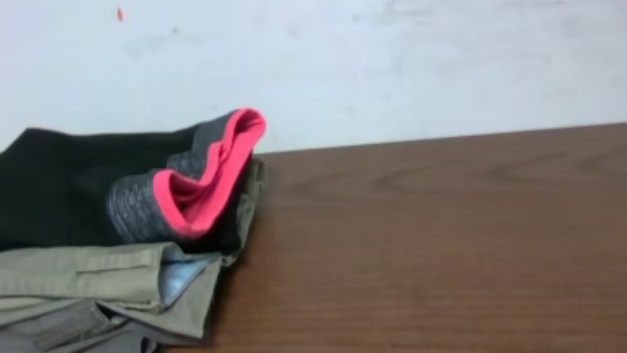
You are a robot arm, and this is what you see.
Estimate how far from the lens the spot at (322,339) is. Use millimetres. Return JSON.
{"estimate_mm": 340}
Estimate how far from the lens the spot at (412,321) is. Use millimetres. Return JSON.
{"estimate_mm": 348}
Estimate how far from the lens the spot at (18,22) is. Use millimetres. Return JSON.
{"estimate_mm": 573}
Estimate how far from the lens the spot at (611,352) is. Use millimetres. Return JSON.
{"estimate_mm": 306}
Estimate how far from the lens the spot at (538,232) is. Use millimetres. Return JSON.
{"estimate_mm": 428}
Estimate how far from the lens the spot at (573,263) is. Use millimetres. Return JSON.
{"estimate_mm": 387}
